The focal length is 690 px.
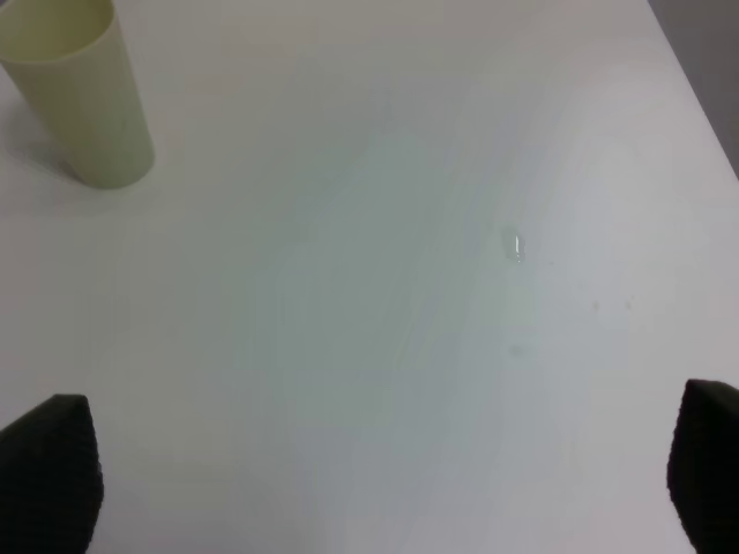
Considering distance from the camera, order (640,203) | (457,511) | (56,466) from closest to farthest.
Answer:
(56,466)
(457,511)
(640,203)

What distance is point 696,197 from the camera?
1.698 feet

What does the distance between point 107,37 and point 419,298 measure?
24.6cm

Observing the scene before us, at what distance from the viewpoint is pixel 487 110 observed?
1.907 feet

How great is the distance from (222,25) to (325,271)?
0.31 m

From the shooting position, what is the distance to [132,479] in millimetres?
388

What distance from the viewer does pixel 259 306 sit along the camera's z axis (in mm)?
459

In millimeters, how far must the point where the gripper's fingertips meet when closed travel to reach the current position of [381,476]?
280

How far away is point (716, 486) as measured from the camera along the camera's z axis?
10.9cm

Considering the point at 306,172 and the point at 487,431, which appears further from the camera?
the point at 306,172

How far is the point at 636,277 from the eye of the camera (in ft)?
1.55

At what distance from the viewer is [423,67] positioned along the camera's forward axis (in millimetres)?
619

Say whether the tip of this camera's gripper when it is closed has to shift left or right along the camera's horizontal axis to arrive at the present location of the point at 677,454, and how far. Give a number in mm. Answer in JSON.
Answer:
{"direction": "right", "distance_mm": 49}

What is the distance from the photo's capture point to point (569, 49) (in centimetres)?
63.3

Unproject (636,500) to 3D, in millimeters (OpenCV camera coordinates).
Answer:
(146, 118, 379)

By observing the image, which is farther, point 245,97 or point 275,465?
point 245,97

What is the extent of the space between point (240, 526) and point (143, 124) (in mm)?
289

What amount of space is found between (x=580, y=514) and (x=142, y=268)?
0.32 meters

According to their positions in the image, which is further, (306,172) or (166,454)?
(306,172)

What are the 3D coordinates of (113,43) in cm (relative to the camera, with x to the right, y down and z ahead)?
(-14.9, -14.0, 41.4)

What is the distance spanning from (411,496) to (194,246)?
9.11 inches

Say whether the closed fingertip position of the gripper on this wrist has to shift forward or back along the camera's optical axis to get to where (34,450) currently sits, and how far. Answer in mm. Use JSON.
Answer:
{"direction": "back", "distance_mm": 23}

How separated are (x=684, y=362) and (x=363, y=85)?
34.1 cm

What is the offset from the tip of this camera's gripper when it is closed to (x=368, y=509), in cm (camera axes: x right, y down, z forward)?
(-0.4, 9.2, 25.7)

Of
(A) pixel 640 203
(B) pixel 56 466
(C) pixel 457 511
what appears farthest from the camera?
(A) pixel 640 203

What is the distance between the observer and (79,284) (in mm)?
470

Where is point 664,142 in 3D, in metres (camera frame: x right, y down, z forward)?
(0.235, -0.110, 0.555)
